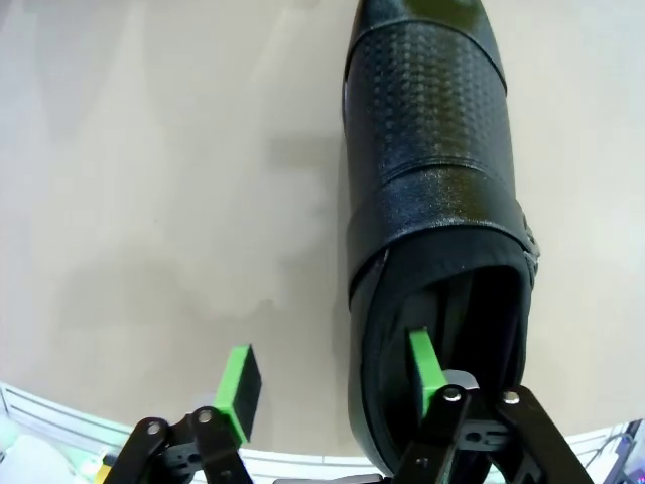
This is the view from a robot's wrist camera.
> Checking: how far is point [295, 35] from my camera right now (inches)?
6.8 inches
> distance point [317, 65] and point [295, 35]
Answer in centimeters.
2.1 centimeters
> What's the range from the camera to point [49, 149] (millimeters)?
173 millimeters
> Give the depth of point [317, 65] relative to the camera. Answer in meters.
0.177 meters
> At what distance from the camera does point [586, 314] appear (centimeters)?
21.8 centimeters
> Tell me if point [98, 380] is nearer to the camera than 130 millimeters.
no
